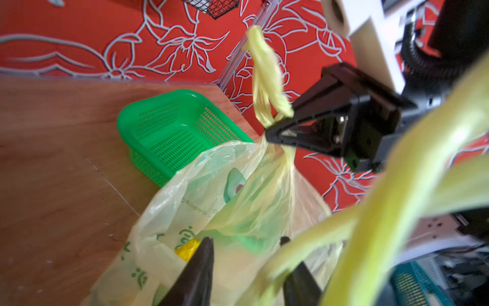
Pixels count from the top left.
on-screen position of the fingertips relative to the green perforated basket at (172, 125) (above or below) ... below
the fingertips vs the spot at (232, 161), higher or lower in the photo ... lower
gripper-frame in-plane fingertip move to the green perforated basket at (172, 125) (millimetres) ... left by 202 / down by 70
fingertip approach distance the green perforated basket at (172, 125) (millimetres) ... 374
